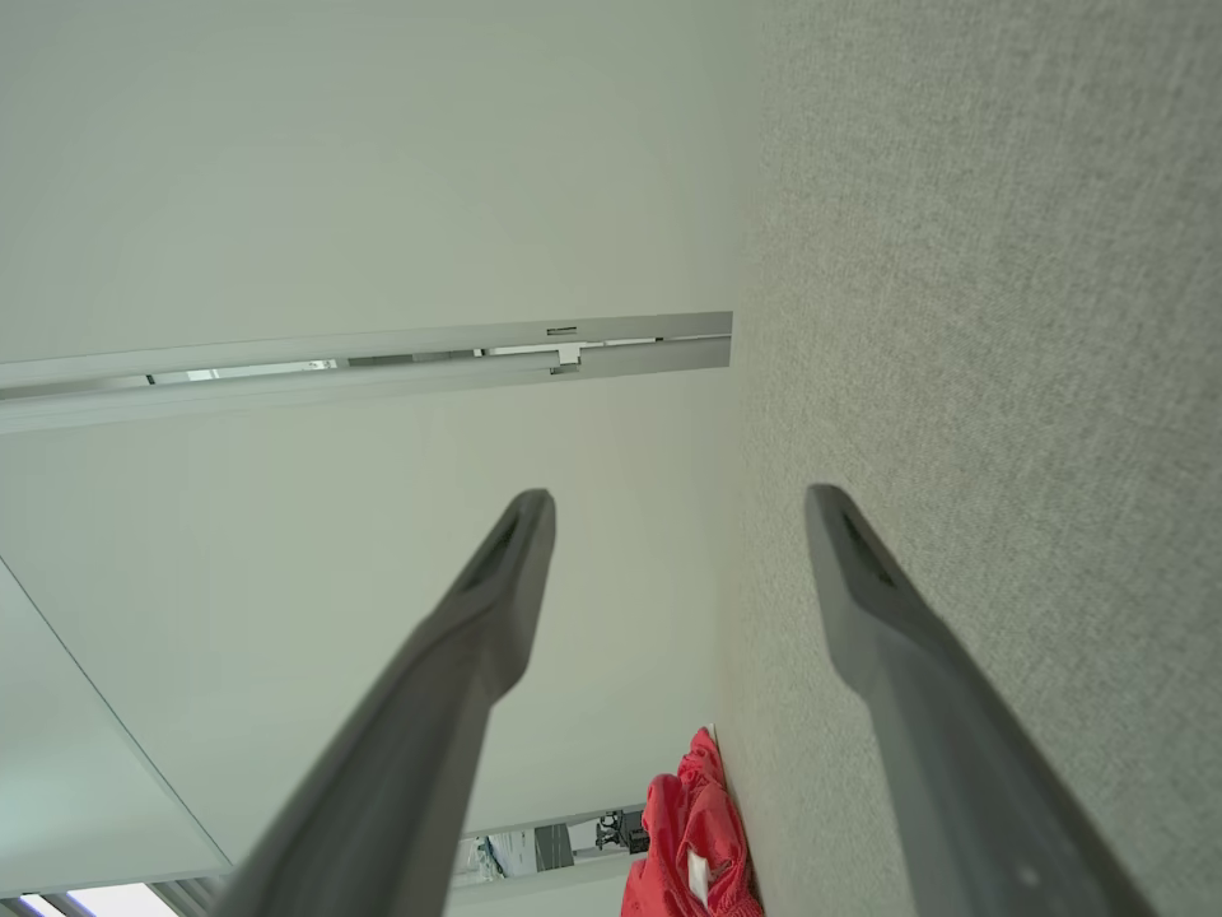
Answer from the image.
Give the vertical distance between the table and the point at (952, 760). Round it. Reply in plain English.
The point at (952, 760) is 8 cm above the table.

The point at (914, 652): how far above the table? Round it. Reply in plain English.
Measured up from the table, the point at (914, 652) is at 7 cm.

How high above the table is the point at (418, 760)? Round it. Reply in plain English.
The point at (418, 760) is 13 cm above the table.

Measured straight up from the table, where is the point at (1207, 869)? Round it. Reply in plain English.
The point at (1207, 869) is 0 cm above the table.

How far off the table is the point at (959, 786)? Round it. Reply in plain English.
Relative to the table, the height of the point at (959, 786) is 8 cm.

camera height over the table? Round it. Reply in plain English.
The camera is 11 cm above the table.

